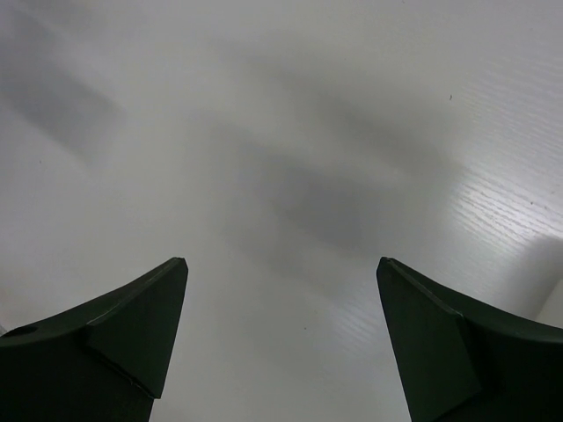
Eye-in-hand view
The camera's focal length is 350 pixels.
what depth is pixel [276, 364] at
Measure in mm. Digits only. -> 300
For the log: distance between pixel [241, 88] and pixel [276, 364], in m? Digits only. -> 0.235
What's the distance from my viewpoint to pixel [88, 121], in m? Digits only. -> 0.338
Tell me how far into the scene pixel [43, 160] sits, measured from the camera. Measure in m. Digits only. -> 0.368
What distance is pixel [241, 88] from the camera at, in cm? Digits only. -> 27.7
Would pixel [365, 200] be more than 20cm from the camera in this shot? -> Yep.
